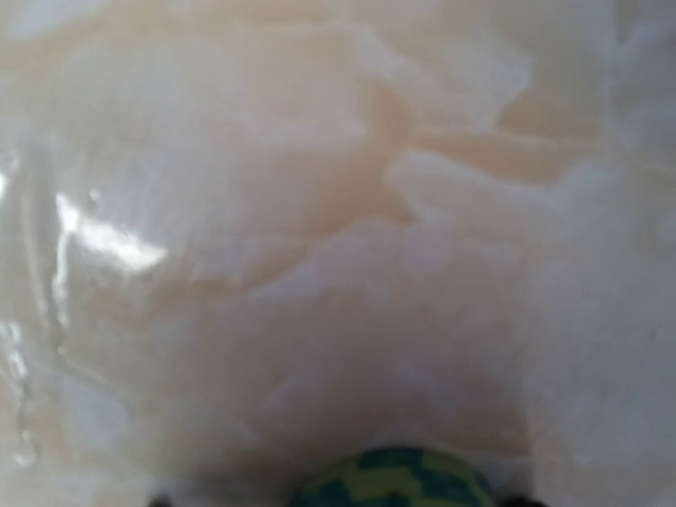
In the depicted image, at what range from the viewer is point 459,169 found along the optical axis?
0.230ft

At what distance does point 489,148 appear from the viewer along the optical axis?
69mm

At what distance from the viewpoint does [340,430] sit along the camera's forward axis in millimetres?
85

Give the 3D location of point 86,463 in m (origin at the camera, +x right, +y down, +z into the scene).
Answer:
(-0.044, 0.037, 0.088)

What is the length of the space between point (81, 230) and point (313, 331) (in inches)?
1.44

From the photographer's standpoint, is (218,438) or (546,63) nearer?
(546,63)

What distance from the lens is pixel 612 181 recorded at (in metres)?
0.070

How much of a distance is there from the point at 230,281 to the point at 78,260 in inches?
0.90

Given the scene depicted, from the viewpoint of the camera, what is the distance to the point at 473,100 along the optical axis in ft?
0.220

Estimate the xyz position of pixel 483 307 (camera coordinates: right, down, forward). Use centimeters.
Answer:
(2.2, 0.8, 7.7)

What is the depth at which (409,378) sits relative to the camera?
3.20 inches

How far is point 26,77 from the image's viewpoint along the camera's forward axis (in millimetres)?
65

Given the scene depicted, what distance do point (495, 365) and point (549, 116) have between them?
38 millimetres

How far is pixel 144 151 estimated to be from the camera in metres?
0.069

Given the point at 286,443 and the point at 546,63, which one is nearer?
the point at 546,63

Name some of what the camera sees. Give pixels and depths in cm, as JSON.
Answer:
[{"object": "green striped poker chip", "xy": [393, 476], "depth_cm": 7.5}]

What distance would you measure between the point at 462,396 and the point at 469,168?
36 millimetres
